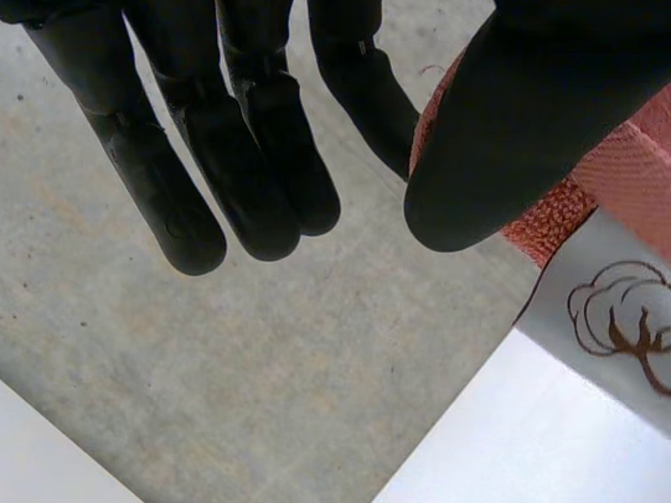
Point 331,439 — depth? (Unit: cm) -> Roughly 68.6 cm
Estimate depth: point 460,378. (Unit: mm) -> Roughly 719 mm
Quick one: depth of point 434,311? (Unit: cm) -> Roughly 72.2 cm
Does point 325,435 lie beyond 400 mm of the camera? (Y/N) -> Y
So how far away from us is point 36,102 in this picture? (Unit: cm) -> Roughly 66.3 cm
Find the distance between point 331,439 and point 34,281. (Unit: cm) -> Roughly 46.5 cm
